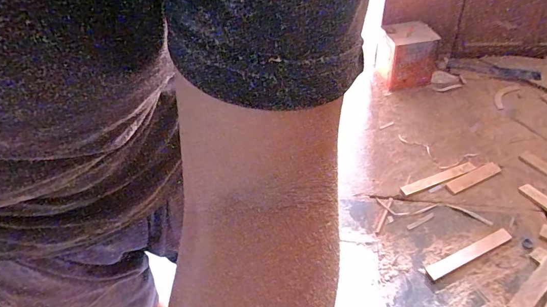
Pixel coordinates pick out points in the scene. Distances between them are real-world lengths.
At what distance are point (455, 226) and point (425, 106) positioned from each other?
62.3cm

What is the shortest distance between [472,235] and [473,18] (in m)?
1.151

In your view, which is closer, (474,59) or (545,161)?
(545,161)

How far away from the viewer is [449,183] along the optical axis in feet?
4.314

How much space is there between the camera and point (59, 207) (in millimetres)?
362

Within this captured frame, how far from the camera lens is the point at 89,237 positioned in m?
0.428

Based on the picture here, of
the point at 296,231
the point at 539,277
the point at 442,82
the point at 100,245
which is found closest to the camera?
the point at 296,231

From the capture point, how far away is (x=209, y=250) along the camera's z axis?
17.4 centimetres

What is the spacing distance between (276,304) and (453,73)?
6.050 feet

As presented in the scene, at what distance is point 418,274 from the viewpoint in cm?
109.7

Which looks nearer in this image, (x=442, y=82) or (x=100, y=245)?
(x=100, y=245)

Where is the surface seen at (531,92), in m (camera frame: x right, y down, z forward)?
(1.140, -0.269, 1.540)

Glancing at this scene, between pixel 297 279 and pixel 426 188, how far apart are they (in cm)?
131.5

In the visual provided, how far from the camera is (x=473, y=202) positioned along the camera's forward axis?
122.4cm

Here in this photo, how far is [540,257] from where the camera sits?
1.020 m

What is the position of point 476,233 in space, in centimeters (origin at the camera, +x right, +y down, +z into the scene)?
(67.0, 26.3, 114.7)

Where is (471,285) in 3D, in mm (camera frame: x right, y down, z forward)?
(591, 394, 1035)

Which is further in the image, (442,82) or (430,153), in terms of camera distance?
(442,82)

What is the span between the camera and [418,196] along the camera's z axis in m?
1.332

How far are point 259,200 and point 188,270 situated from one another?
51mm

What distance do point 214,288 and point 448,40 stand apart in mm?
2156

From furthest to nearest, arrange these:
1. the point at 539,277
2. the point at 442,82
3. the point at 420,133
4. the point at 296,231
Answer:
the point at 442,82 → the point at 420,133 → the point at 539,277 → the point at 296,231

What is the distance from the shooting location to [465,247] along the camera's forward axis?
1.116 meters
